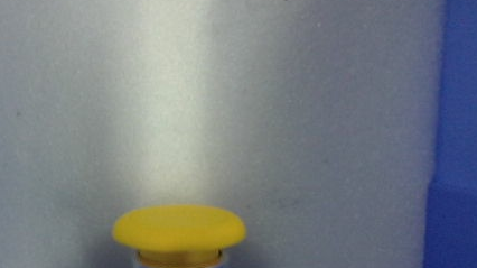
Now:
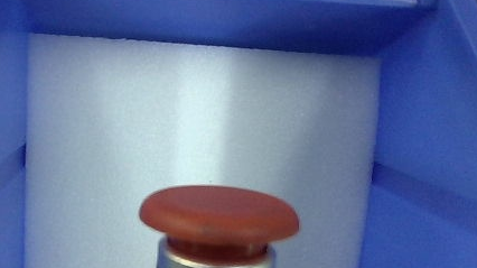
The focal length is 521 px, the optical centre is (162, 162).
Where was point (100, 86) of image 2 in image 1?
out of view
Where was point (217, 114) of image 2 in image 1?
out of view
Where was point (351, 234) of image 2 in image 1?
[420, 52]
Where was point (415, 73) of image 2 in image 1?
out of view
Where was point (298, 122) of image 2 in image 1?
out of view
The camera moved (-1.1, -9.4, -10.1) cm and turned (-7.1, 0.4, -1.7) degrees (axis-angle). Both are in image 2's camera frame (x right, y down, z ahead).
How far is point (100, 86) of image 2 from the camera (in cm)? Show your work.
In image 1: out of view, so can't triangulate
Depth ≈ 25.1 cm
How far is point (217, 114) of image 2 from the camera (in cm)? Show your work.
In image 1: out of view, so can't triangulate
Depth ≈ 25.8 cm
